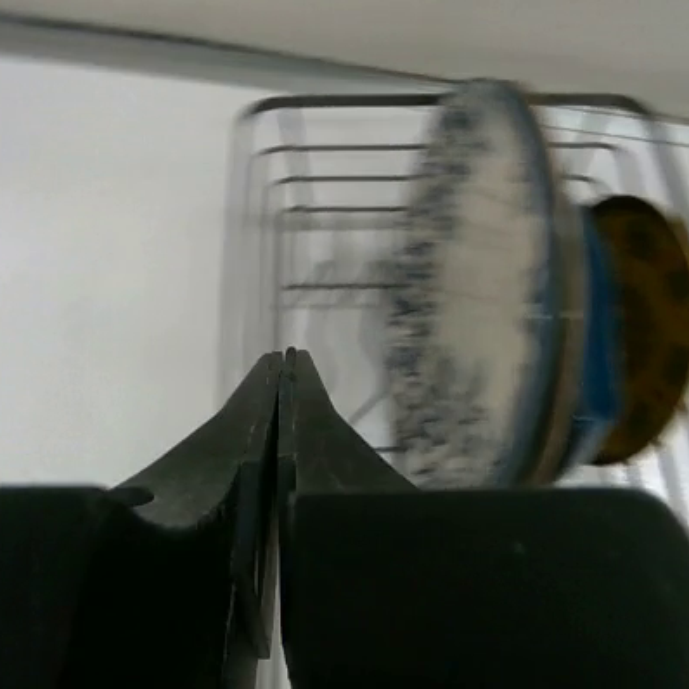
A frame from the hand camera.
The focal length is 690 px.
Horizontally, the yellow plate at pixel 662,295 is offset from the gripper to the right.
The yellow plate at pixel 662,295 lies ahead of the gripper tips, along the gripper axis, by 0.113 m.
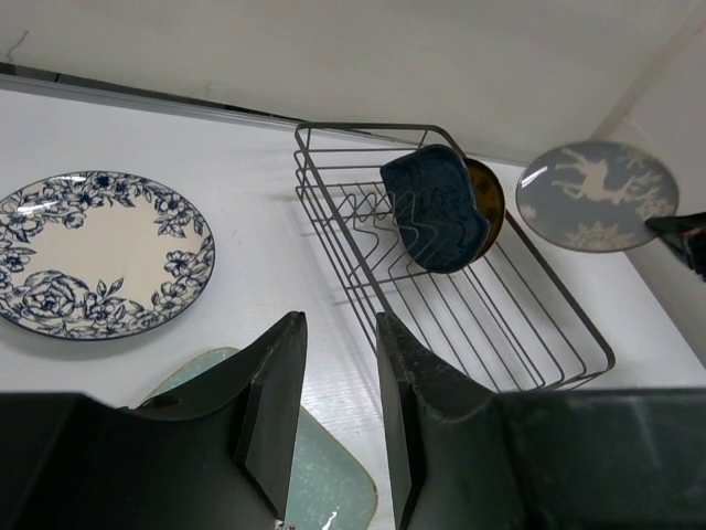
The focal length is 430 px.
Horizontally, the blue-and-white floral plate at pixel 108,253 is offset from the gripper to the left.
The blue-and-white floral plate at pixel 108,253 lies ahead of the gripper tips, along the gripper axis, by 0.226 m.
